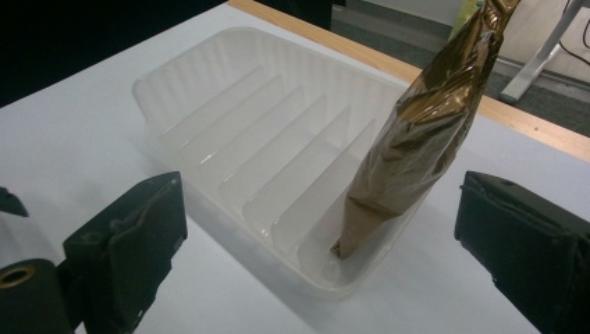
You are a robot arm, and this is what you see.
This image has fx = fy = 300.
What's the distance from my viewpoint to the spot at pixel <441, 100>? Use a full sentence.

Looking through the camera, the spot at pixel <441, 100> is about 0.096 meters away.

What's the distance from my viewpoint to the spot at pixel <70, 164>? Use a full sentence.

Looking through the camera, the spot at pixel <70, 164> is about 0.323 meters away.

What's the distance from my viewpoint to the spot at pixel <216, 294>? Use a full sentence.

Looking through the camera, the spot at pixel <216, 294> is about 0.232 meters away.

What's the distance from my viewpoint to the spot at pixel <164, 118>? Use a full sentence.

Looking through the camera, the spot at pixel <164, 118> is about 0.280 meters away.

What's the distance from my viewpoint to the spot at pixel <36, 48>? Use a full sentence.

Looking through the camera, the spot at pixel <36, 48> is about 0.527 meters away.

